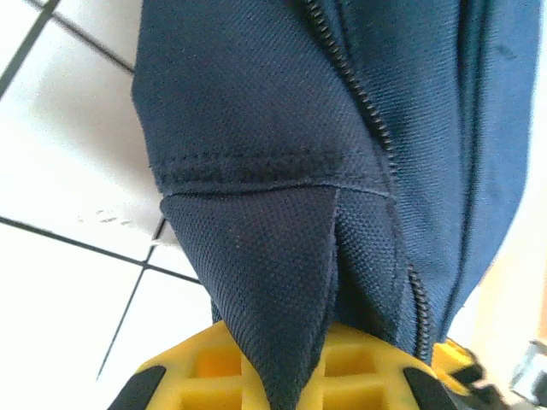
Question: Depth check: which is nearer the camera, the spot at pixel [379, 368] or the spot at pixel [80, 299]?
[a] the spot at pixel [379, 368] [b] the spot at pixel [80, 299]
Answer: a

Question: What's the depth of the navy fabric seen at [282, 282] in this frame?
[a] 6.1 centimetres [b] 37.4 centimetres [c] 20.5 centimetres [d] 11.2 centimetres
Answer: a

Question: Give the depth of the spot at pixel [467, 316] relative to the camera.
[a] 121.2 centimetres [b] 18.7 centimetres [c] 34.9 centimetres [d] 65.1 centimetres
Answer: d

